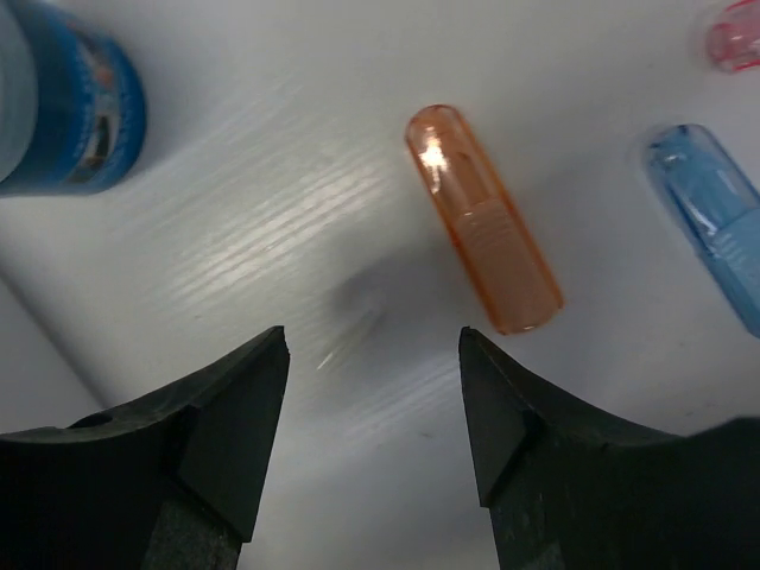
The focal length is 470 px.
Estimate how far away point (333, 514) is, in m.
0.196
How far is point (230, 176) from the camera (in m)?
0.172
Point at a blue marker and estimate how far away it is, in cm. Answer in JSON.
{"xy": [707, 214], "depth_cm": 15.3}
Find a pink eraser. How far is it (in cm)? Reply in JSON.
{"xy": [734, 36], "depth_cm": 14.5}
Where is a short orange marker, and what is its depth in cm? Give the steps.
Location: (483, 220)
Endpoints: (426, 107), (536, 326)
Size in the image = sqrt((536 - 426)**2 + (326 - 107)**2) = 245 px
Actual size ~ 8.4 cm
Distance = focal length * actual size / size in the image = 470 * 8.4 / 245 = 16.1 cm
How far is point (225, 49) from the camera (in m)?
0.164
